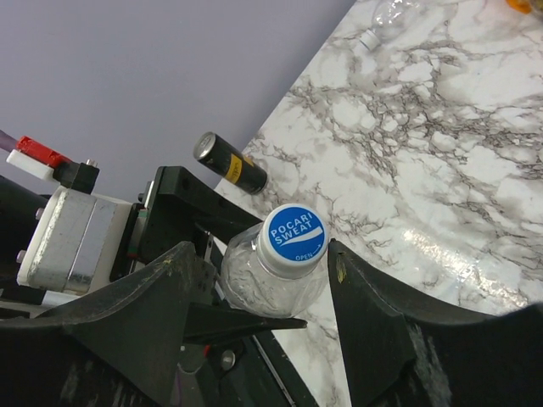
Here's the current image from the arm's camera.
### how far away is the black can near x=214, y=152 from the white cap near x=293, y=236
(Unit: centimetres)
43.1

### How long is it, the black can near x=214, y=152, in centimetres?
15.1

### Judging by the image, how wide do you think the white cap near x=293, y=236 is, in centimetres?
2.9

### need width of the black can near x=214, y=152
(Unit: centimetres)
5.2

